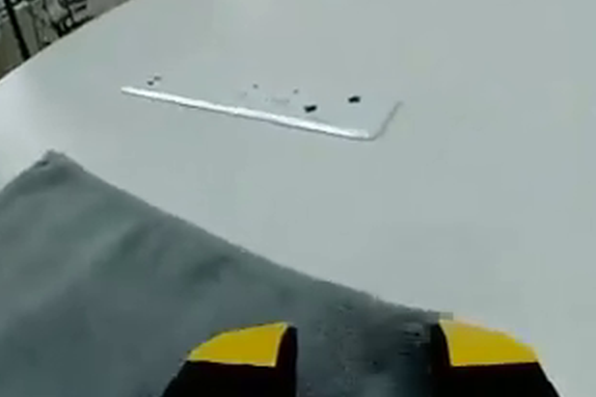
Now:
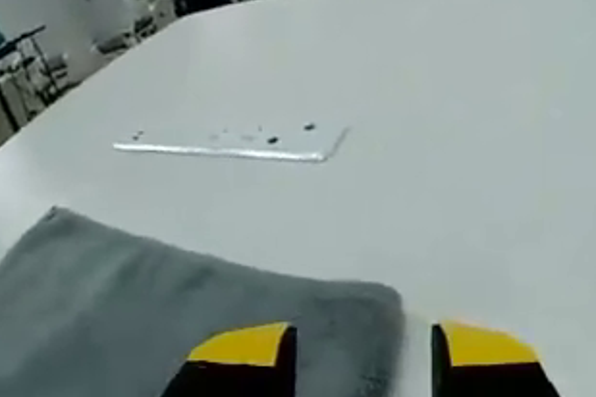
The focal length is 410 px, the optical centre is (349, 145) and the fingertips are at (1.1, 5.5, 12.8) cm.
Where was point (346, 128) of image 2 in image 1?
[397, 104]
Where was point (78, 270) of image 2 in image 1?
[73, 229]
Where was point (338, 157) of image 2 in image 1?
[385, 136]
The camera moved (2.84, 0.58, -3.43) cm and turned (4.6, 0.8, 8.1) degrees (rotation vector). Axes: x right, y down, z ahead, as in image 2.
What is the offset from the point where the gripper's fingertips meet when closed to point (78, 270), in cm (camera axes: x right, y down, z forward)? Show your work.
In image 1: (73, 229)
Lens distortion: too large to triangulate
Depth ~ 25.9 cm
Right of the camera ~ -21.3 cm
Down from the camera ~ 9.8 cm
Offset = (right, down, depth) - fingertips = (-21.3, 9.8, 25.9) - (1.1, 5.5, 12.8) = (-22.4, 4.3, 13.1) cm
Between the fingers? no
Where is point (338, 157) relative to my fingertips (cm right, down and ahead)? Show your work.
In image 1: (385, 136)
Lens distortion: small
Corrected for the turn = (385, 136) rotated by (-4.6, -0.8, -8.1) degrees = (380, 164)
Disparity in x = 380 - 338 = 42 px
Pixels from centre = 380 - 349 = 31 px
Depth = (focal length * move right - pixels from centre * move ahead) / disparity = (410 * 2.84 - 31 * (-3.43)) / 42 = (1164.4 - (-106.33)) / 42 = 1270.73 / 42 = 30.3 cm
Right of the camera = (x - centre x) * depth / focal length = (338 - 349) * 30.3 / 410 = -0.8 cm
Down from the camera = (y - centre y) * depth / focal length = (157 - 145) * 30.3 / 410 = 0.9 cm
Offset = (right, down, depth) - fingertips = (-0.8, 0.9, 30.3) - (1.1, 5.5, 12.8) = (-1.9, -4.6, 17.5) cm
Between the fingers? no
